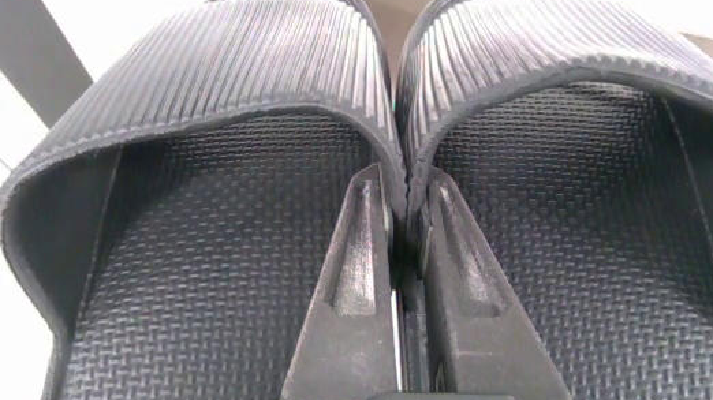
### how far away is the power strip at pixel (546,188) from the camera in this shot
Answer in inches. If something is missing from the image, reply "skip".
skip

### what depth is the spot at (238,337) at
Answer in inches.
4.8 inches

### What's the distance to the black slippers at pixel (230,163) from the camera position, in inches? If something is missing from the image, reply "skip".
5.5 inches

